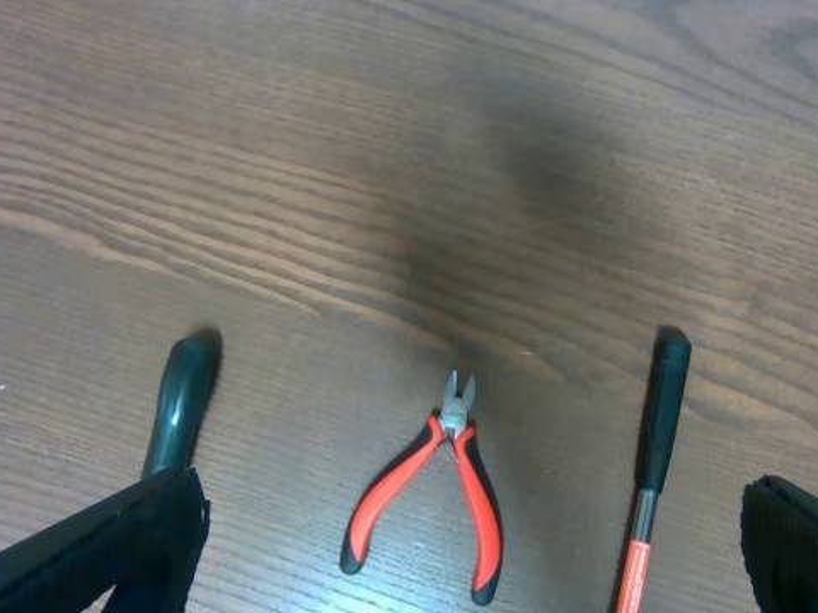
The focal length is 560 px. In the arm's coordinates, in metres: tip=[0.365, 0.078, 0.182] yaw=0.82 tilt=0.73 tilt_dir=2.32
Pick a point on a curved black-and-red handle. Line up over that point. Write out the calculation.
Curved black-and-red handle: at (397, 474)
Going straight down, the gripper lands at: (450, 476)
Gap right in the image ~ -0.025 m
Gap up in the image ~ 0.001 m
Image right, in the arm's axes = (cos(yaw), sin(yaw)) = (cos(0.82), sin(0.82)) = (0.682, 0.731)
Image up, in the arm's axes = (-sin(yaw), cos(yaw)) = (-0.731, 0.682)
Move = gap right * image right + gap up * image up = -0.025 * (0.682, 0.731) + 0.001 * (-0.731, 0.682) = (-0.018, -0.018) m
Goal = tip + move = (0.365, 0.078) + (-0.018, -0.018) = (0.347, 0.060) m
Length of the move = sqrt((-0.018)**2 + (-0.018)**2) = 0.025 m
Lined up before moving (within 0.02 m)? 0.025 >= 0.02, so no
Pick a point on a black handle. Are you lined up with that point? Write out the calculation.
Black handle: at (190, 375)
Going straight down, the gripper lands at: (450, 476)
Gap right in the image ~ -0.127 m
Gap up in the image ~ 0.045 m
Image right, in the arm's axes = (cos(yaw), sin(yaw)) = (cos(0.82), sin(0.82)) = (0.682, 0.731)
Image up, in the arm's axes = (-sin(yaw), cos(yaw)) = (-0.731, 0.682)
Move = gap right * image right + gap up * image up = -0.127 * (0.682, 0.731) + 0.045 * (-0.731, 0.682) = (-0.120, -0.062) m
Goal = tip + move = (0.365, 0.078) + (-0.120, -0.062) = (0.245, 0.016) m
Length of the move = sqrt((-0.120)**2 + (-0.062)**2) = 0.135 m
Lined up (within 0.02 m)? 0.135 >= 0.02, so no
